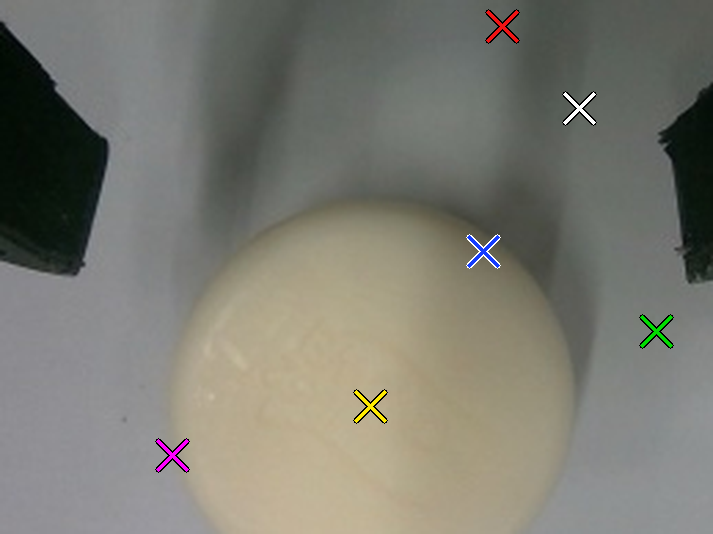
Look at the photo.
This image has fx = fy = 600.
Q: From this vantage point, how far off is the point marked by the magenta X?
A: 14 cm
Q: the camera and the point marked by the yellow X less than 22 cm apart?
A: yes
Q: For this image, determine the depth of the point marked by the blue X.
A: 9 cm
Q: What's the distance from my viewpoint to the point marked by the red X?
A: 12 cm
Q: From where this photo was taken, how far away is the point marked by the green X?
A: 12 cm
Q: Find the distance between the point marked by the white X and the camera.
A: 12 cm
